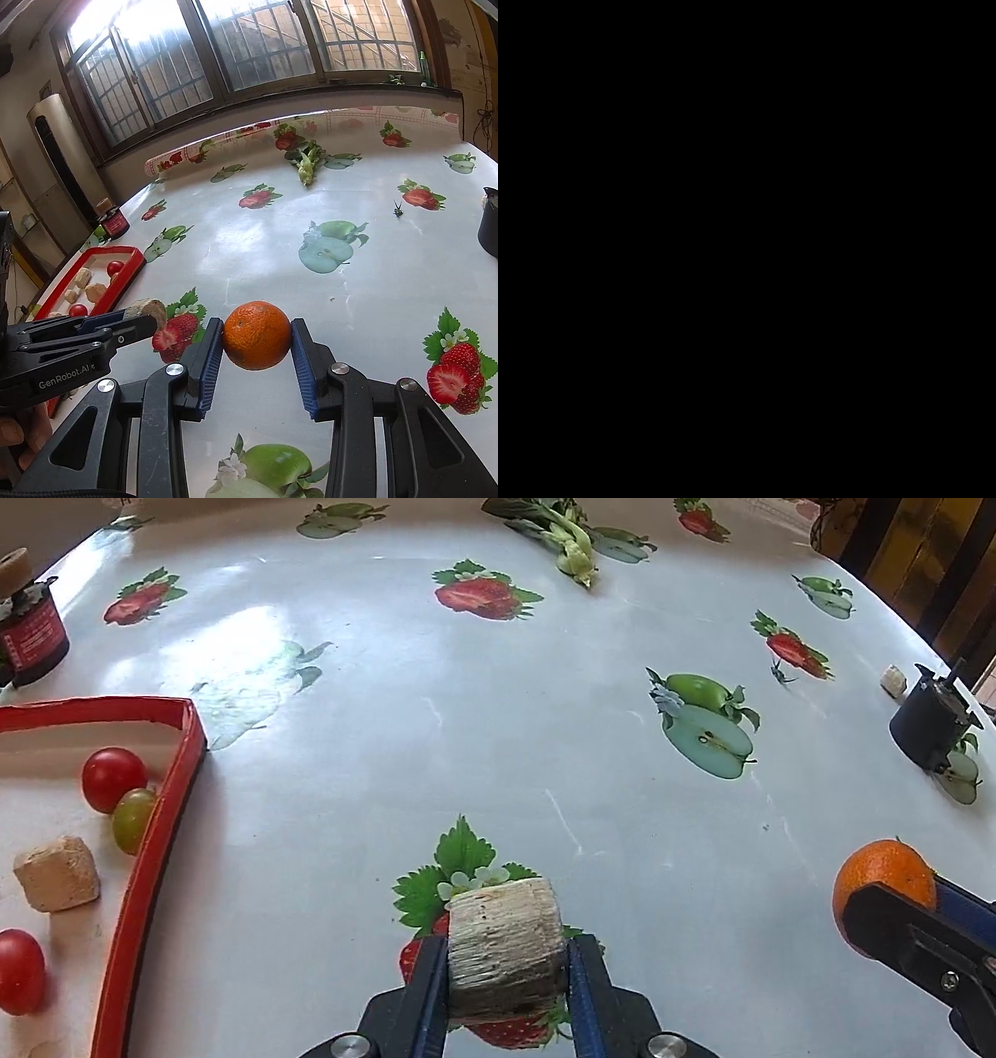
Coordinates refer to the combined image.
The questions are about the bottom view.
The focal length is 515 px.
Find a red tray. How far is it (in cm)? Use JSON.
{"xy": [141, 888], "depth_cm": 15.3}
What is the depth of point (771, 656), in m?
0.358
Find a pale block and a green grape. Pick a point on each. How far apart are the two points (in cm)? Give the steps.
Pale block: pixel (505, 952), depth ≈ 11.5 cm
Green grape: pixel (133, 820), depth ≈ 16.9 cm
Difference in the image plane ≈ 15.4 cm
Depth difference = 16.9 - 11.5 = 5.4 cm
Distance = √(difference in the image plane² + depth difference²) = √(15.4² + 5.4²) = 16.3 cm
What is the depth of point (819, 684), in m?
0.349
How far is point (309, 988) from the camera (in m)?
0.166
